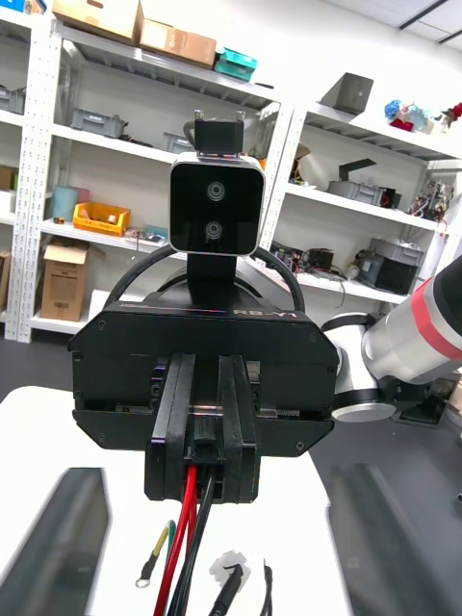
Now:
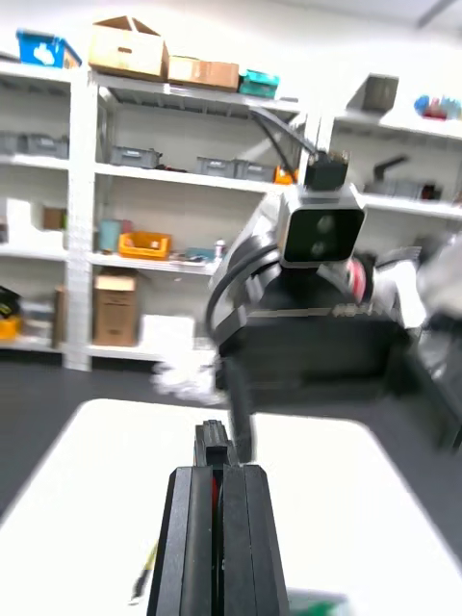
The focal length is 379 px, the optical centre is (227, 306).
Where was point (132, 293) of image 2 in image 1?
[82, 266]
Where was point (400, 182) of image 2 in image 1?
[363, 184]
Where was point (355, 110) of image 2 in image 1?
[328, 106]
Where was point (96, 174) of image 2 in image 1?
[53, 136]
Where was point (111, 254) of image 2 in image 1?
[63, 223]
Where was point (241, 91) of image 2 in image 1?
[216, 70]
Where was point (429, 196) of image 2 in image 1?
[388, 201]
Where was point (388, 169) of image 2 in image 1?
[353, 170]
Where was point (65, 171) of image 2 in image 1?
[19, 128]
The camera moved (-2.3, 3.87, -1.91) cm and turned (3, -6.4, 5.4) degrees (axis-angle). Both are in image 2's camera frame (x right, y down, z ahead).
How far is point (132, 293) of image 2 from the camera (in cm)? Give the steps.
Same point in image 1: (82, 266)
Lens distortion: small
Without the rotation = (82, 266) rotated by (-3, 6.4, -5.4) degrees = (127, 298)
Disparity in x = 127 − 132 = -5 px, too small to triangulate
Depth by eye ≈ 252.4 cm
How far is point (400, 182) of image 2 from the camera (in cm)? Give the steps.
Same point in image 1: (363, 184)
Lens distortion: small
Without the rotation = (363, 184) rotated by (-3, 6.4, -5.4) degrees = (398, 186)
Disparity in y = 186 − 182 = 4 px, too small to triangulate
Depth by eye ≈ 252.9 cm
